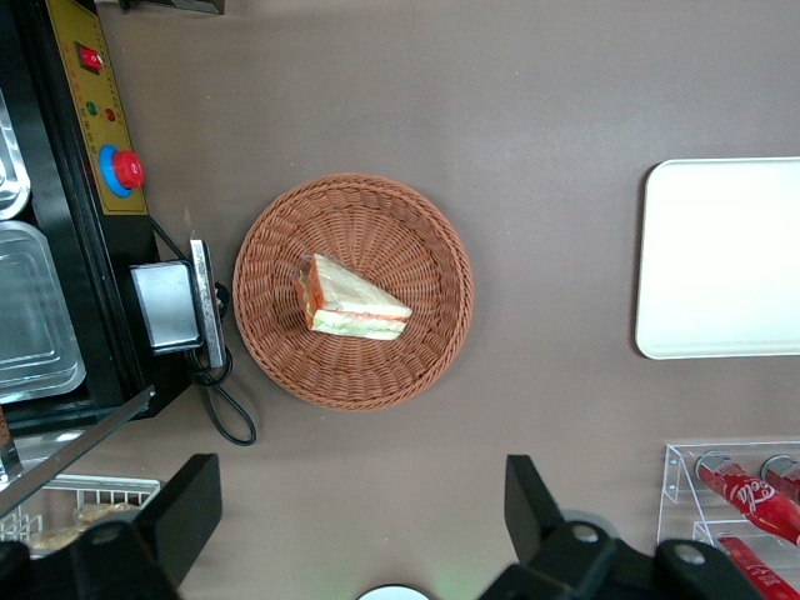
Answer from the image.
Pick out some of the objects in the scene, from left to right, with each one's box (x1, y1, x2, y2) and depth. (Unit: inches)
1. clear plastic container: [0, 221, 85, 404], 21.4 in
2. black machine: [0, 0, 190, 435], 18.5 in
3. white wire basket: [0, 474, 161, 542], 27.2 in
4. round wicker basket: [234, 174, 474, 411], 24.2 in
5. wrapped sandwich: [296, 254, 411, 340], 20.6 in
6. white rectangular tray: [636, 158, 800, 359], 25.6 in
7. clear plastic bin: [658, 441, 800, 589], 28.3 in
8. red soda bottle: [695, 452, 800, 545], 24.3 in

